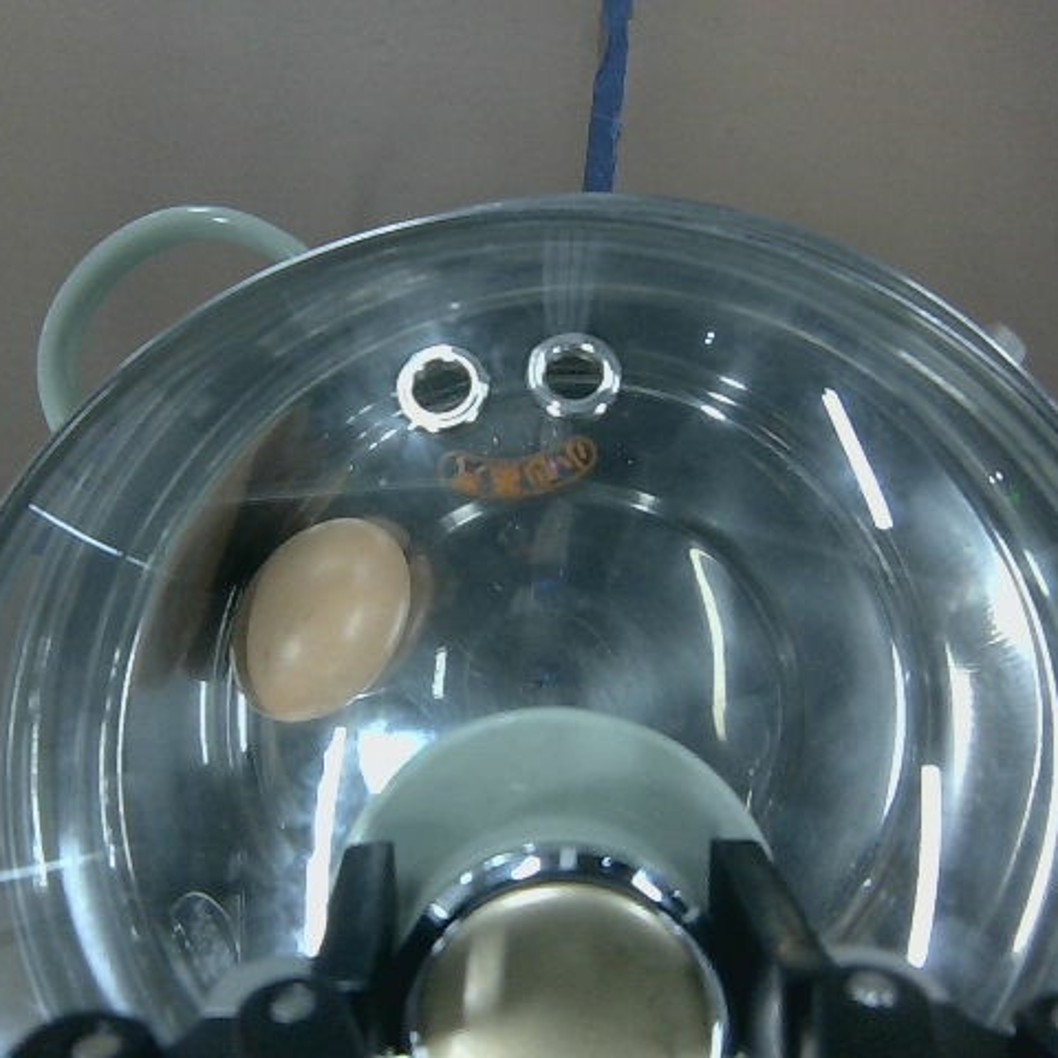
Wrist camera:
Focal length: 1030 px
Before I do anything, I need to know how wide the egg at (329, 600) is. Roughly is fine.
around 4 centimeters
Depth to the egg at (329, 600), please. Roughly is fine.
around 26 centimeters
